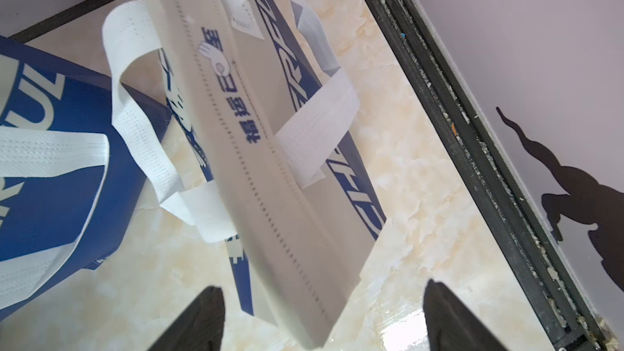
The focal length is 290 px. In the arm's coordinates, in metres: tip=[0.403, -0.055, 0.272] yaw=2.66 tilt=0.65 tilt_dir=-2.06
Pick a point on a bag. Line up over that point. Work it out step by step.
Bag: at (31, 192)
Going straight down, the gripper lands at: (323, 225)
Offset right in the picture ≈ -0.205 m
Offset up in the picture ≈ 0.032 m
Picture right, in the arm's axes = (cos(yaw), sin(yaw)) = (cos(2.66), sin(2.66)) = (-0.886, 0.463)
Picture up, in the arm's axes = (-sin(yaw), cos(yaw)) = (-0.463, -0.886)
Move = offset right × picture right + offset up × picture up = -0.205 × (-0.886, 0.463) + 0.032 × (-0.463, -0.886) = (0.167, -0.123) m
Target = tip + move = (0.403, -0.055) + (0.167, -0.123) = (0.570, -0.178) m
Distance to move = √(0.167² + (-0.123)²) = 0.207 m
Lined up already (within 0.02 m)? 0.207 ≥ 0.02, so no
